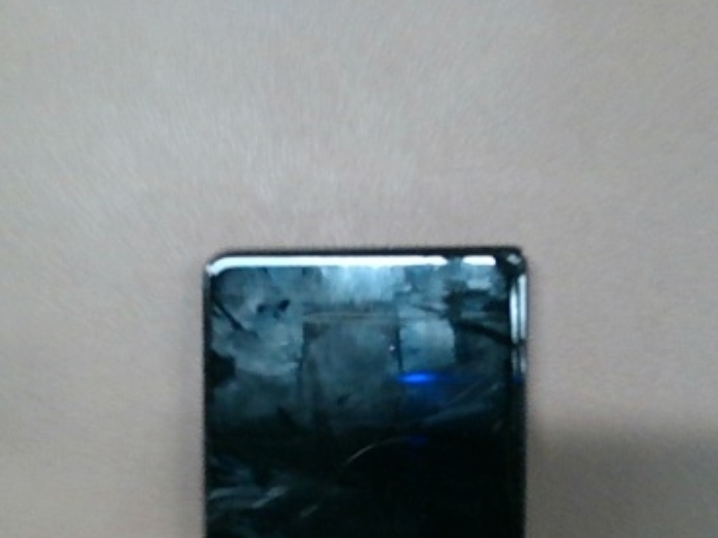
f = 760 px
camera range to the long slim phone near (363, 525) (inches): 6.5
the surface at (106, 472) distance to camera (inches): 7.1
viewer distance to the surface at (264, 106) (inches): 7.2
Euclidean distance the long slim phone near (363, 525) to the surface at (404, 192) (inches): 3.0
